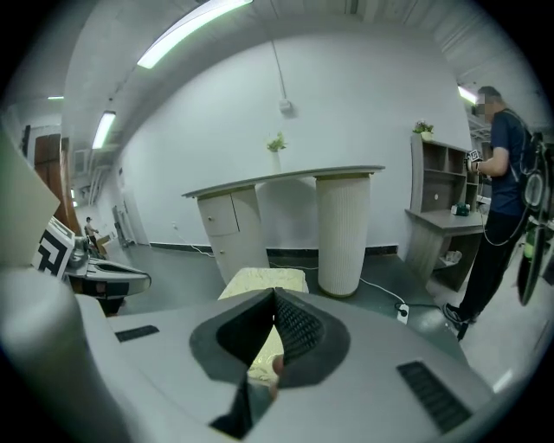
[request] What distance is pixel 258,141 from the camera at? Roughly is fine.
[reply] 38 inches
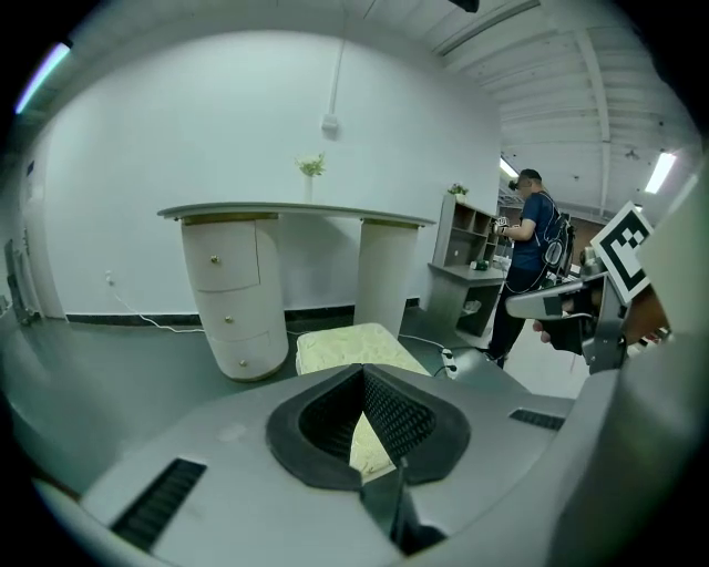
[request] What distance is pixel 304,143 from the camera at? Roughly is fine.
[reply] 30 inches
